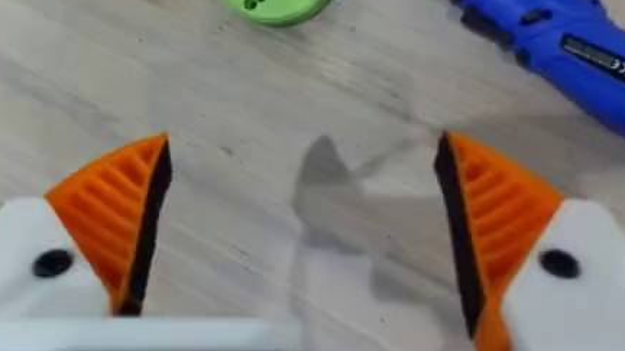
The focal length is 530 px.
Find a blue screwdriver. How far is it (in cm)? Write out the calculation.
Location: (562, 33)
Edges: (546, 79), (601, 3)
Span in pixels = sqrt((601 - 546)**2 + (79 - 3)**2) = 94 px
Real span ~ 5.3 cm
Distance = focal length * real span / span in pixels = 530 * 5.3 / 94 = 29.9 cm
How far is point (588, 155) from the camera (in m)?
0.333
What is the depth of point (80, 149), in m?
0.426
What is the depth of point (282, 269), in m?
0.383
